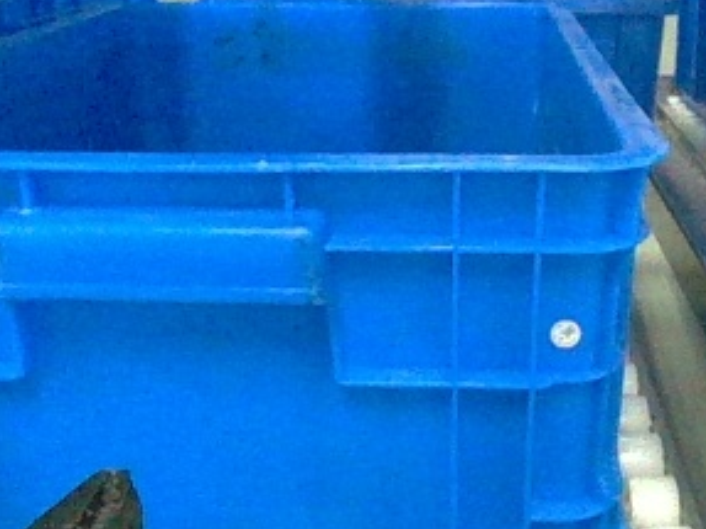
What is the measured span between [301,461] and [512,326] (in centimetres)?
9.3

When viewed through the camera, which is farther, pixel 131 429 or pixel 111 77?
pixel 111 77

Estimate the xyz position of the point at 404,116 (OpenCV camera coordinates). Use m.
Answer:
(0.039, -0.109, 0.733)

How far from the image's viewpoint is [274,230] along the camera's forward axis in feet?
1.007

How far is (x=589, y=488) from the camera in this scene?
1.156 feet

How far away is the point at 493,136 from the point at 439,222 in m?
0.424

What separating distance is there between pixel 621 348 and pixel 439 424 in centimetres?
7.0

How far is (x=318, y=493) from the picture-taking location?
362 mm

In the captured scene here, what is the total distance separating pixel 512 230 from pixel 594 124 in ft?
0.396

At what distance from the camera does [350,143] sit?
745 mm

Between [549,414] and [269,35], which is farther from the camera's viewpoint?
[269,35]

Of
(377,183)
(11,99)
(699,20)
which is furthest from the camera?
(699,20)

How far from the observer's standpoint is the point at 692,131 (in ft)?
3.299

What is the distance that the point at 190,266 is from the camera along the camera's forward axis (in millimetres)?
313

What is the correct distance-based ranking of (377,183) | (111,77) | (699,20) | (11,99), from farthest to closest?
(699,20) → (111,77) → (11,99) → (377,183)

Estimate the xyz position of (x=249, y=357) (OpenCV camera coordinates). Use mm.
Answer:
(-35, 32, 339)

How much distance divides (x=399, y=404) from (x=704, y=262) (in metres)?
0.352

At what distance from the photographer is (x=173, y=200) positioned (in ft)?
1.047

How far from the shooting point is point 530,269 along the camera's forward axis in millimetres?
317

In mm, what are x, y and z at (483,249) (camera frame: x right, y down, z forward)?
(42, -4, 311)

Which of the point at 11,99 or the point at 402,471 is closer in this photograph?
the point at 402,471

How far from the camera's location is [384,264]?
1.048 ft

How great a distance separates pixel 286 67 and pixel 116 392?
1.402ft
